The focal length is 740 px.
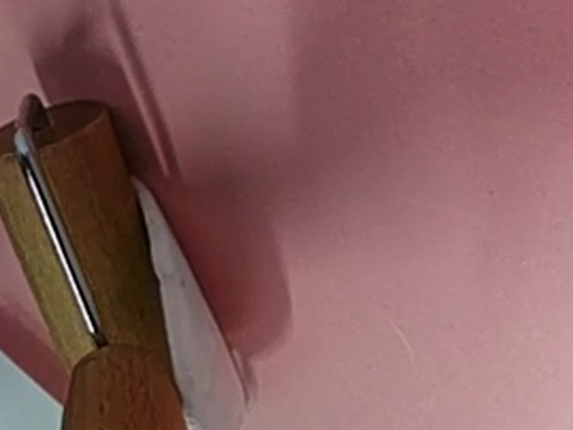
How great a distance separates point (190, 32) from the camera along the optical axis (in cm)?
12.9

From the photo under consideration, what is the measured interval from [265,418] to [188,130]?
3.58 inches

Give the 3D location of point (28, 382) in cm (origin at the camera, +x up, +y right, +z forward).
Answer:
(-7.4, -11.2, 30.3)

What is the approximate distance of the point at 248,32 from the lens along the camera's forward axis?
12.2cm

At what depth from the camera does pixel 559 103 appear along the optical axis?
0.326ft

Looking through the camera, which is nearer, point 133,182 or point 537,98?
point 537,98

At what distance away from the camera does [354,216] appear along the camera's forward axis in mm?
134

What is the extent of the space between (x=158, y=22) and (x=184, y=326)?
67mm

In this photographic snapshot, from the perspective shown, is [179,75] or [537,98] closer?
[537,98]

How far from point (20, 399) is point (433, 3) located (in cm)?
29.4

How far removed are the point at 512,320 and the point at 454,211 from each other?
0.024 metres

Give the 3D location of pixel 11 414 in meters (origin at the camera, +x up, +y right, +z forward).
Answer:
(-0.104, -0.140, 0.351)

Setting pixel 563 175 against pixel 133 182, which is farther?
pixel 133 182

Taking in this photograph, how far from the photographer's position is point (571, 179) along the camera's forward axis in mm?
105

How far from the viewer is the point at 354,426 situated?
176 mm

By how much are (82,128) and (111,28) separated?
0.021m

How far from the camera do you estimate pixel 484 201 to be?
116 mm

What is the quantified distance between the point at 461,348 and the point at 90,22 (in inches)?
3.85

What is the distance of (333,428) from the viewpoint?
0.596ft

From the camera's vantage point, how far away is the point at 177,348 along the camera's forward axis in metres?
0.160

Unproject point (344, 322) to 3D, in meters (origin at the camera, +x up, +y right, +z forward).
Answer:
(-0.023, 0.012, 0.154)
